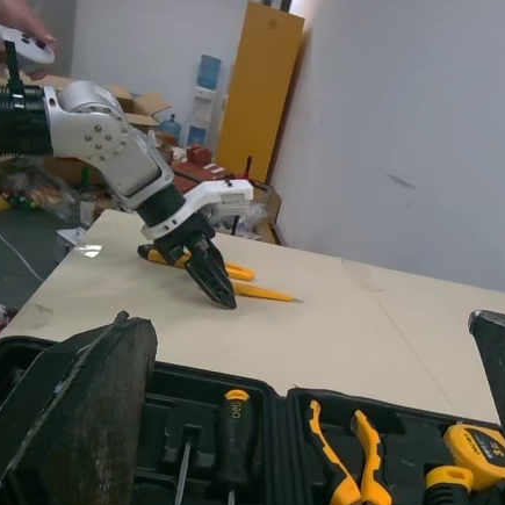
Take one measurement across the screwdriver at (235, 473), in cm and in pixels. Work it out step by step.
Actual size ≈ 1.6 cm
Endpoints: (218, 473), (247, 473)
Size in pixels = 247 - 218 = 29 px
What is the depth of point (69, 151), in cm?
37.3
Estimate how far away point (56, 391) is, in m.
0.06
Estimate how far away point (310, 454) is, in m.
0.28
